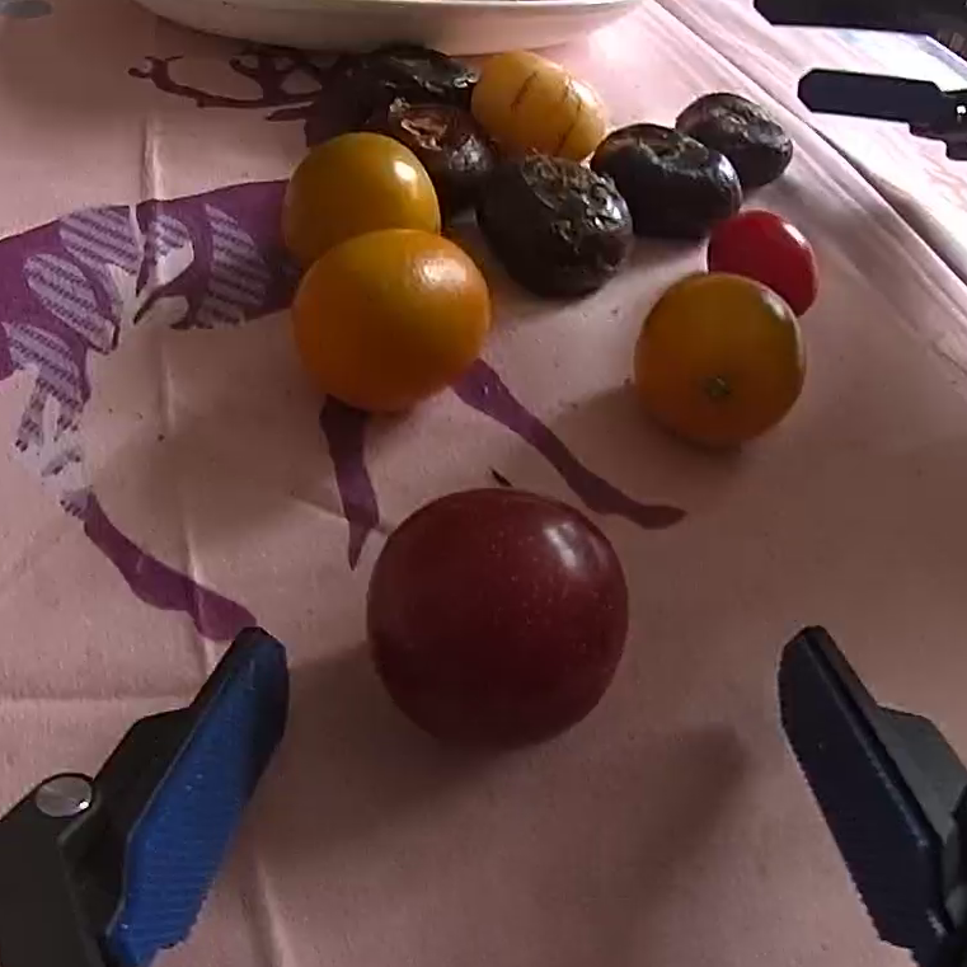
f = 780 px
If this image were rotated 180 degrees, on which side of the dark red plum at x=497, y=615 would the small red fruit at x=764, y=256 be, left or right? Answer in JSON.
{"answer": "left"}
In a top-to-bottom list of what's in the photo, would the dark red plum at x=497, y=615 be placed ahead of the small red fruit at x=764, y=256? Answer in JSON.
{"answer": "no"}
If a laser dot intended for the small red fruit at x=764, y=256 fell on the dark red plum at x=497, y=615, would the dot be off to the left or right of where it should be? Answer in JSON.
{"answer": "left"}
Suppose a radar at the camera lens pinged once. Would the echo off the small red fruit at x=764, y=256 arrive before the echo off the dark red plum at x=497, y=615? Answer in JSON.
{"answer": "no"}
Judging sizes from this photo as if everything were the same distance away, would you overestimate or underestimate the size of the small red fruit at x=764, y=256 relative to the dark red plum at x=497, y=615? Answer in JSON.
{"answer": "underestimate"}
